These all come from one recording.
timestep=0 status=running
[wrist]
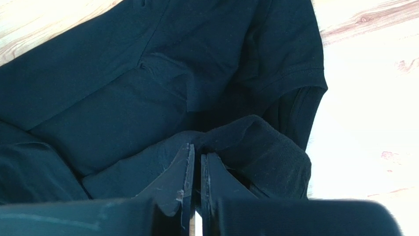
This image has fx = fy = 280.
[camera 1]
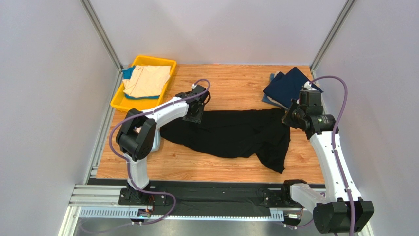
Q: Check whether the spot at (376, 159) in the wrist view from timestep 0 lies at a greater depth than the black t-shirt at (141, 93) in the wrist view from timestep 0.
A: no
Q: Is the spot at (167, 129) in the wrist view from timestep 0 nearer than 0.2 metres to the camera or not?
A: no
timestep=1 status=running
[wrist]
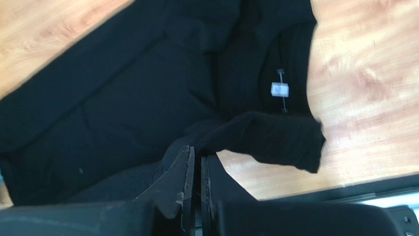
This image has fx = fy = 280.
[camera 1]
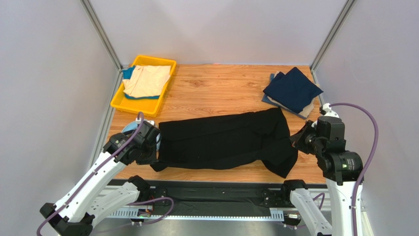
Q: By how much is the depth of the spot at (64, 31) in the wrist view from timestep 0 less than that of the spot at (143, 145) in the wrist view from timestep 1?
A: 0.081 metres
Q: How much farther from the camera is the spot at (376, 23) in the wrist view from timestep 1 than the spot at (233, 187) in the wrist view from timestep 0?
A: 0.253 metres
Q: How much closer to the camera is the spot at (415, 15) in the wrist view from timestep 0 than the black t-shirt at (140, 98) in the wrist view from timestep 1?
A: 0.179 metres
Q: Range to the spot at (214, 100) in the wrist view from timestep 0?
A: around 0.315 metres
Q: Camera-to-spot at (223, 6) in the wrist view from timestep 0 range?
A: around 0.309 metres
